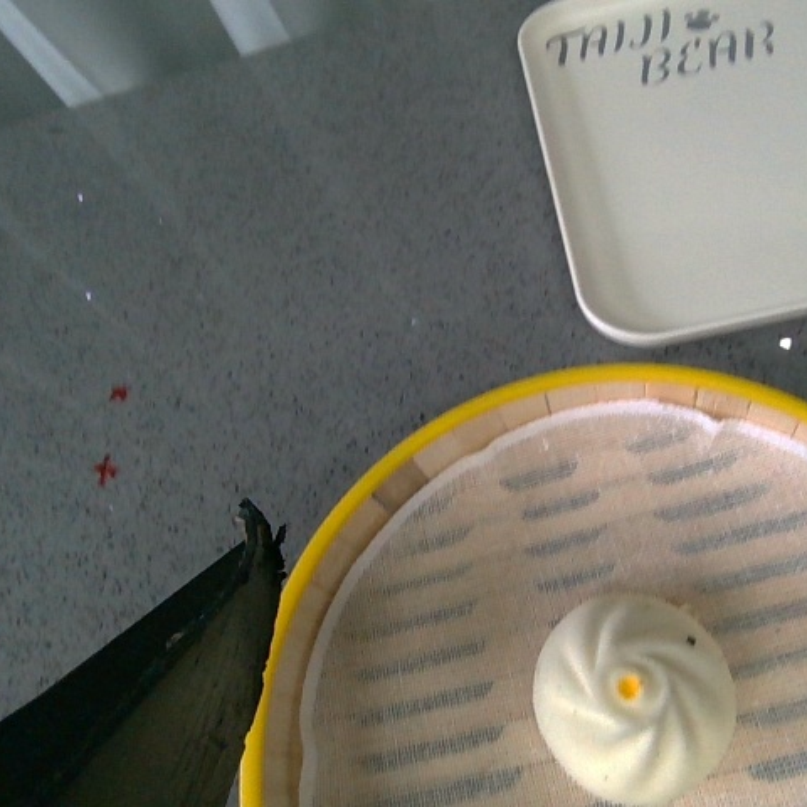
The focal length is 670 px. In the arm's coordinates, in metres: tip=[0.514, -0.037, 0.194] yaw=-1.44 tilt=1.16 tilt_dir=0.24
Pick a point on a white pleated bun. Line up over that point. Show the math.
White pleated bun: pixel (636, 696)
Going straight down, the gripper lands at: (602, 704)
Error right in the picture ≈ 0.010 m
Error up in the picture ≈ 0.001 m
Picture right, in the arm's axes = (cos(yaw), sin(yaw)) = (cos(-1.44), sin(-1.44)) = (0.130, -0.991)
Picture up, in the arm's axes = (-sin(yaw), cos(yaw)) = (0.991, 0.130)
Move = error right × picture right + error up × picture up = 0.010 × (0.130, -0.991) + 0.001 × (0.991, 0.130) = (0.002, -0.010) m
Target = tip + move = (0.514, -0.037) + (0.002, -0.010) = (0.516, -0.047) m
Length of the move = √(0.002² + (-0.010)²) = 0.010 m
Already lined up (within 0.02 m)? 0.010 < 0.02, so yes
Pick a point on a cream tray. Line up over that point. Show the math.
Cream tray: pixel (794, 170)
Going straight down, the gripper lands at: (602, 704)
Error right in the picture ≈ 0.117 m
Error up in the picture ≈ 0.259 m
Picture right, in the arm's axes = (cos(yaw), sin(yaw)) = (cos(-1.44), sin(-1.44)) = (0.130, -0.991)
Picture up, in the arm's axes = (-sin(yaw), cos(yaw)) = (0.991, 0.130)
Move = error right × picture right + error up × picture up = 0.117 × (0.130, -0.991) + 0.259 × (0.991, 0.130) = (0.272, -0.082) m
Target = tip + move = (0.514, -0.037) + (0.272, -0.082) = (0.786, -0.119) m
Length of the move = √(0.272² + (-0.082)²) = 0.284 m
Already lined up (within 0.02 m)? 0.284 ≥ 0.02, so no
